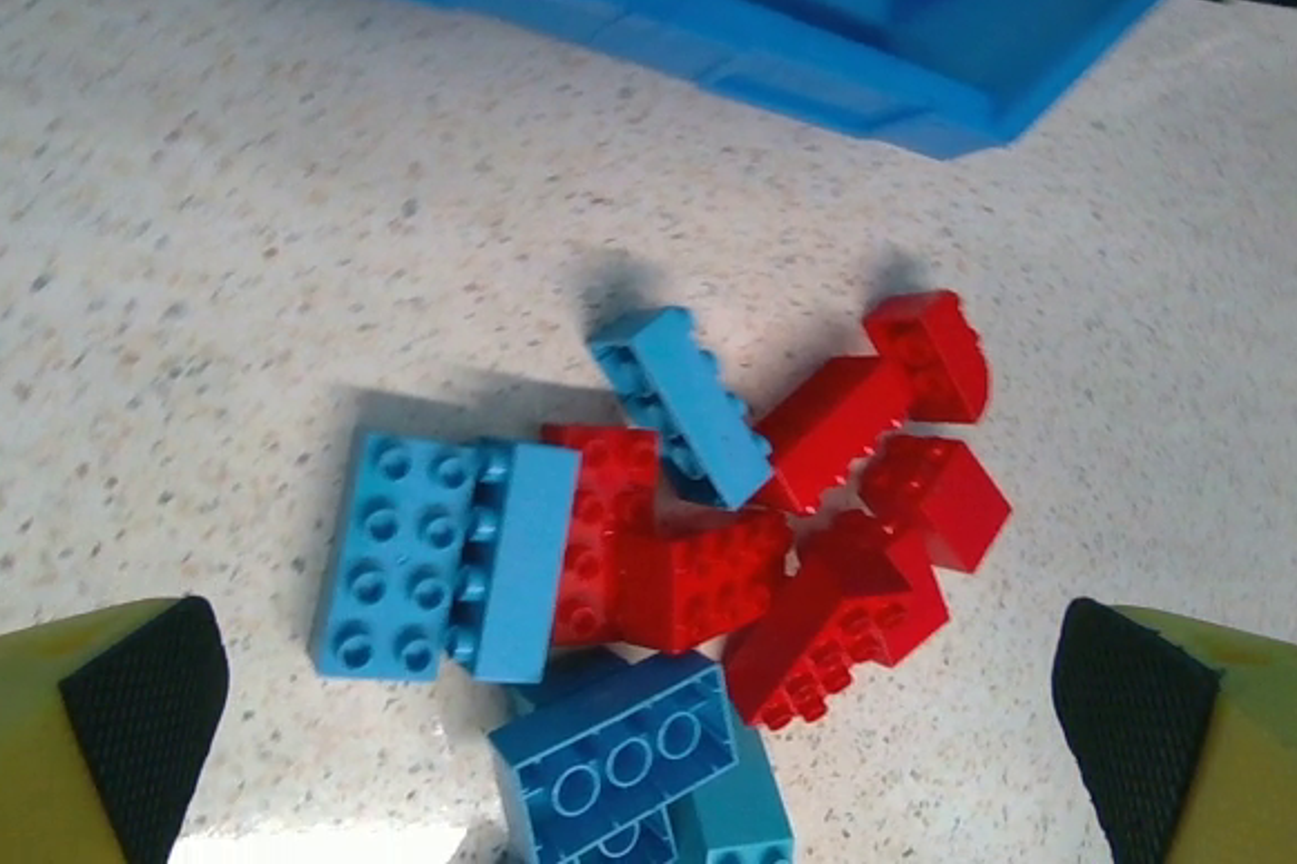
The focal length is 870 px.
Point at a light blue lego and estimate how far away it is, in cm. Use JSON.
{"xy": [630, 742], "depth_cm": 23.0}
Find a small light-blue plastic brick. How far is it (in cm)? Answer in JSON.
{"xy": [664, 378], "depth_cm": 25.8}
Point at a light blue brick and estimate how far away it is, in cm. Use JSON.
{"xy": [733, 820], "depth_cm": 25.7}
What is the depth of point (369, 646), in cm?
22.2
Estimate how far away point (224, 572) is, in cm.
22.8
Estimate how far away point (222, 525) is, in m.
0.229
